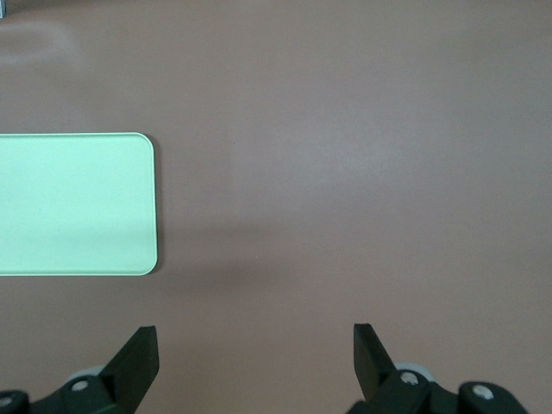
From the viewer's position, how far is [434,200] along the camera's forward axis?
61.1 centimetres

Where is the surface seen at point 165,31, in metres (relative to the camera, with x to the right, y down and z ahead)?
(-0.204, -0.320, 0.599)

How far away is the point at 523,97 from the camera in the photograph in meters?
0.593

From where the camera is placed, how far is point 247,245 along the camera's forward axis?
2.050ft

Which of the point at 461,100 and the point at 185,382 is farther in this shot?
the point at 185,382

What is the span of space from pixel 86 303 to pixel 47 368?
15.7cm

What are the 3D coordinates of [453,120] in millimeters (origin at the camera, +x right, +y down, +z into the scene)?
(317, -159, 599)

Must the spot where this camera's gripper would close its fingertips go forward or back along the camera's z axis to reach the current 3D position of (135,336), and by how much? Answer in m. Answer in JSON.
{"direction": "back", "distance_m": 0.028}

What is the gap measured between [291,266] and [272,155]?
20.8 cm

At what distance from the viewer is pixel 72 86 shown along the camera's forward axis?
610mm

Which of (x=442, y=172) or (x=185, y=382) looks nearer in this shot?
(x=442, y=172)

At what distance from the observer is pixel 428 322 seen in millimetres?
627

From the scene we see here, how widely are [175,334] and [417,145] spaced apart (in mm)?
577

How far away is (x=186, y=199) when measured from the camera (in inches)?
24.46

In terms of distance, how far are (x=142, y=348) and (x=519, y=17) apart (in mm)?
766

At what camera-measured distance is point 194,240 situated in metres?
0.626

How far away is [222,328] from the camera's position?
2.091ft

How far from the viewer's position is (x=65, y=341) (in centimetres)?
64.6

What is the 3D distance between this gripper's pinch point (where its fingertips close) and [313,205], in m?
0.464

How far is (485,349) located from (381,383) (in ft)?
2.175

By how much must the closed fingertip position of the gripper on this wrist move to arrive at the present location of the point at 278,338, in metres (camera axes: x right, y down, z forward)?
(0.011, 0.189, 0.472)

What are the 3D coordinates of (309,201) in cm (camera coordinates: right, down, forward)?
(5.7, -1.3, 61.6)

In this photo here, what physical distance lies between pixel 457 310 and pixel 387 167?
300mm

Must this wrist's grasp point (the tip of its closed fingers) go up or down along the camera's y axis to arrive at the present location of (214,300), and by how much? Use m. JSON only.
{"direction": "down", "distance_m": 0.116}
